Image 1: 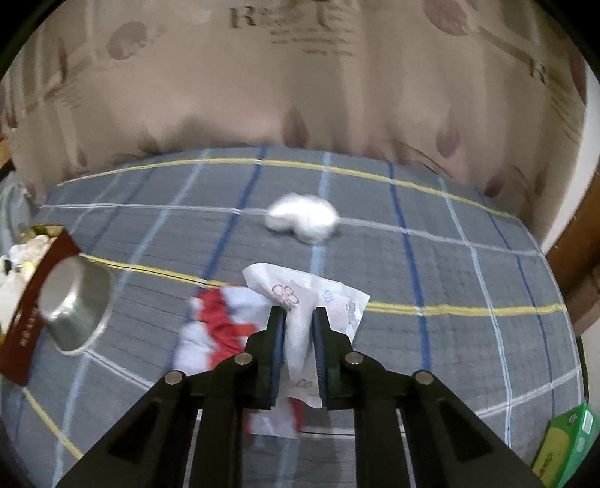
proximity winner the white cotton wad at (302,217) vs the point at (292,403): point at (292,403)
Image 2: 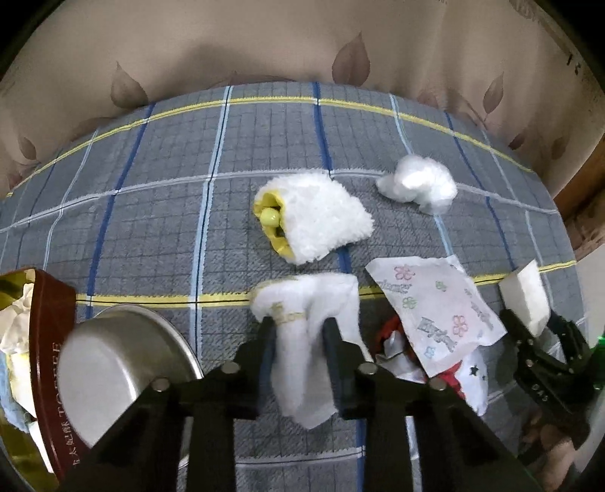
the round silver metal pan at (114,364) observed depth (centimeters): 8.4
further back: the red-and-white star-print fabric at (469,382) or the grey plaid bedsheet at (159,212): grey plaid bedsheet
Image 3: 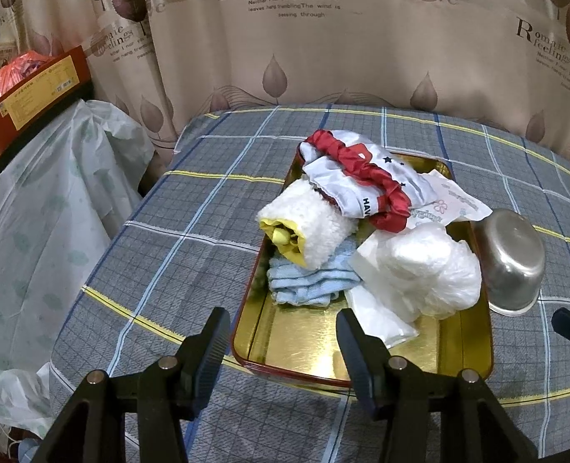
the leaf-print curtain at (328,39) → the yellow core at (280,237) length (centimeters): 39.0
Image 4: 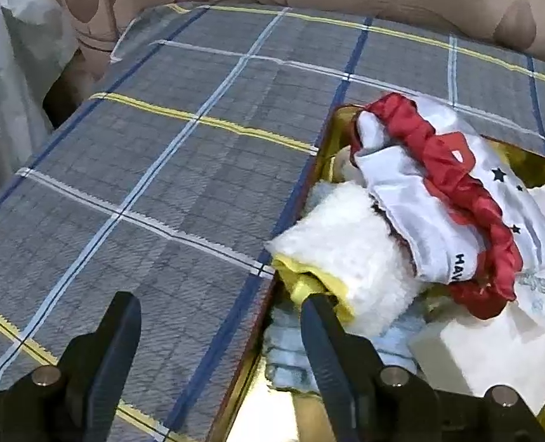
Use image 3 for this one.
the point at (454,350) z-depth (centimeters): 15.3
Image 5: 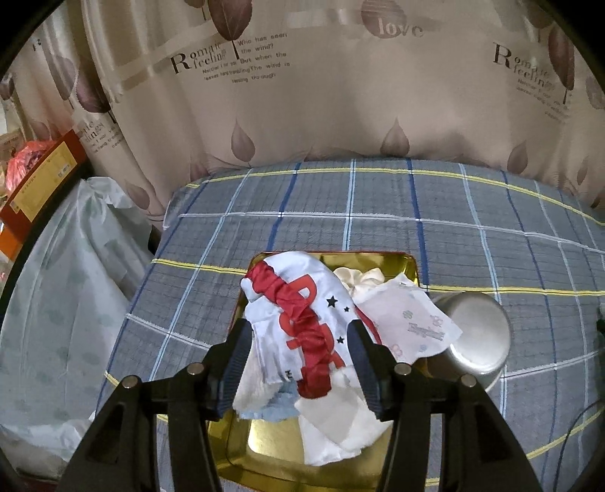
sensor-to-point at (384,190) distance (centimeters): 34.3
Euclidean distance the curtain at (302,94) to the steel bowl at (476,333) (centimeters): 39.4
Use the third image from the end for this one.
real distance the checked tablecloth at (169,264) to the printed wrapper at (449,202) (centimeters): 27.8
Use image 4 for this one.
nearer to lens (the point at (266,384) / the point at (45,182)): point at (266,384)
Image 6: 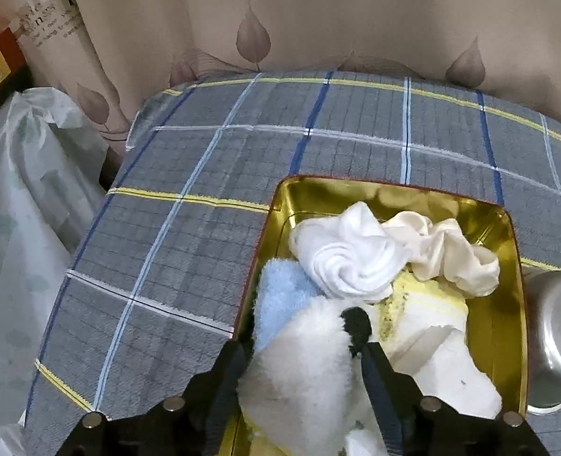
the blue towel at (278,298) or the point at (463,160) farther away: point at (463,160)
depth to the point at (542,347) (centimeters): 12.0
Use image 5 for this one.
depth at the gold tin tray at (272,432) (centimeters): 18.1
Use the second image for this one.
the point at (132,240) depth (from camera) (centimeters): 15.4
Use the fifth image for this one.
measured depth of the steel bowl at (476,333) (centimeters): 16.0
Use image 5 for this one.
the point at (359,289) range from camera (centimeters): 19.9
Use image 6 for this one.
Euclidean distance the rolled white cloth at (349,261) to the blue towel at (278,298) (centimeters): 5.0
